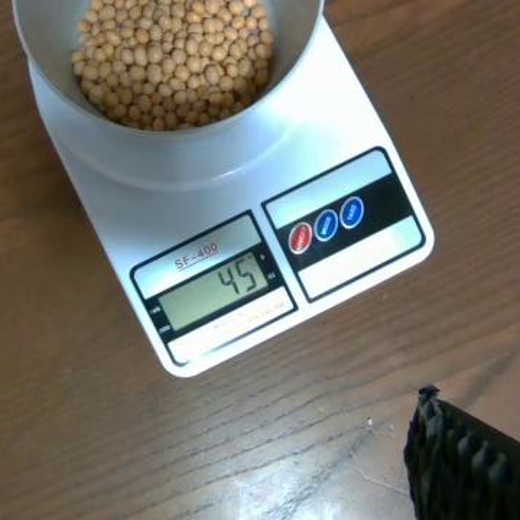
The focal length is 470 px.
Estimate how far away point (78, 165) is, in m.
0.229
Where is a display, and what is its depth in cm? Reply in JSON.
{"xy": [234, 280], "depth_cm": 23.3}
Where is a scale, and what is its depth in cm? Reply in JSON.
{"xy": [260, 218], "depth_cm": 23.2}
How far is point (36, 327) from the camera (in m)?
0.250
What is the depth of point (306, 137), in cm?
23.2
